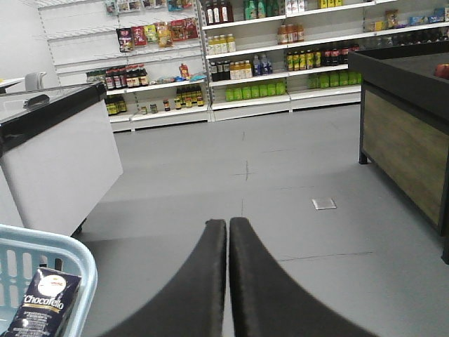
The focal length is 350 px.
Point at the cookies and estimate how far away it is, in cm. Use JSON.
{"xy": [42, 302], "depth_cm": 31.2}
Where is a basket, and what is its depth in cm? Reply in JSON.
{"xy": [74, 263], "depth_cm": 36.7}
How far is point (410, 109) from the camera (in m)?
1.531
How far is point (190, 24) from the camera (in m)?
3.993
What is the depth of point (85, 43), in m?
4.163
